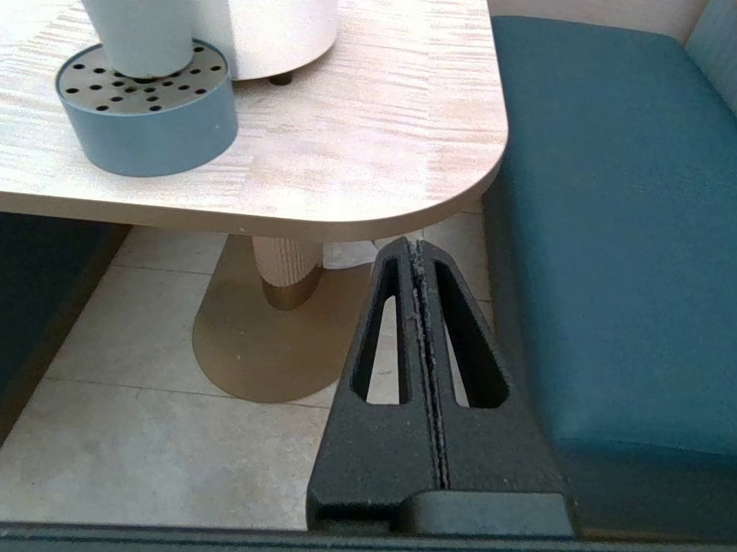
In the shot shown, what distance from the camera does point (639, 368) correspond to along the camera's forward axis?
1.953ft

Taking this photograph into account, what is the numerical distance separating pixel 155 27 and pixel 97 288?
104.1 cm

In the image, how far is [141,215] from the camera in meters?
0.33

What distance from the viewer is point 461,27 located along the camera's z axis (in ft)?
1.64

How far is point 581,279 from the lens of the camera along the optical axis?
69.0 cm

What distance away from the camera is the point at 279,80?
44.0 centimetres

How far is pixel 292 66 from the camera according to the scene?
0.43 m

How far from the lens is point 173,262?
50.24 inches

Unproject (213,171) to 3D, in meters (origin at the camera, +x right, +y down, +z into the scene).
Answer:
(-0.113, -0.076, 0.359)

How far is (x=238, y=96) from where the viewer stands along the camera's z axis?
16.80 inches

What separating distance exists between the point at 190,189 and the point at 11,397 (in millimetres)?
863

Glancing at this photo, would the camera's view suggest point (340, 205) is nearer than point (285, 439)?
Yes

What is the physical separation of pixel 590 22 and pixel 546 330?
1081 mm

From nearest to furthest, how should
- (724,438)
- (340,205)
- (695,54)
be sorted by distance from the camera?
(340,205), (724,438), (695,54)

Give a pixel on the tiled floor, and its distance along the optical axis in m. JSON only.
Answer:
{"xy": [127, 428], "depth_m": 0.982}

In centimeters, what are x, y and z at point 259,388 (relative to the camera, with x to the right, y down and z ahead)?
(-23.3, 23.9, 105.2)

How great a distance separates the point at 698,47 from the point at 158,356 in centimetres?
146.4

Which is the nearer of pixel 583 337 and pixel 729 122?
pixel 583 337
